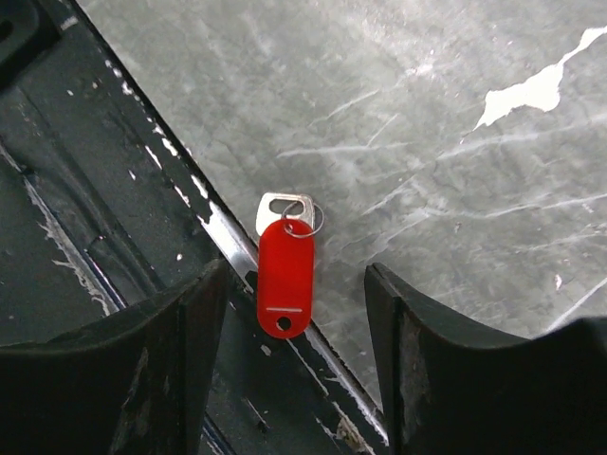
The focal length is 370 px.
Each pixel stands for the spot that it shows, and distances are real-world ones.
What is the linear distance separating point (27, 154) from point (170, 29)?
0.273 feet

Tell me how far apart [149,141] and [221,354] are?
9.6 centimetres

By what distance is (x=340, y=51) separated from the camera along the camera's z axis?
0.505 feet

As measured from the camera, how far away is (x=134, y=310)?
0.311 ft

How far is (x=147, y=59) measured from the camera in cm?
16.1

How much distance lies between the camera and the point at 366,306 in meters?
0.15

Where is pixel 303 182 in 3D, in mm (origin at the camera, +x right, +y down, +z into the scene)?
(-3, -18, 156)

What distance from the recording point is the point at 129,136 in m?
0.16

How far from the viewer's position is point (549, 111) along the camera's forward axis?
0.15 m

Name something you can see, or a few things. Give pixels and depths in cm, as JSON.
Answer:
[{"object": "black base rail", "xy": [85, 209], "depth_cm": 16.0}, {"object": "red-tagged key", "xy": [285, 270], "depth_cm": 14.9}]

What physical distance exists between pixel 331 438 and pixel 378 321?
0.212 feet

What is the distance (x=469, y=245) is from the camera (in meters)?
0.15

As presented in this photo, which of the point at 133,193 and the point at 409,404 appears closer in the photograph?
the point at 409,404

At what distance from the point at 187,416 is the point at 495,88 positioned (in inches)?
6.31

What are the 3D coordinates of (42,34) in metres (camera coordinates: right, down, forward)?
(-0.115, -0.082, 0.159)

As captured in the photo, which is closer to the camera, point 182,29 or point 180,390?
point 180,390

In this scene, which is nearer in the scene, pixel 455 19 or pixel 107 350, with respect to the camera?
pixel 107 350

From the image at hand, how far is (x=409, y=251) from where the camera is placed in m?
0.15
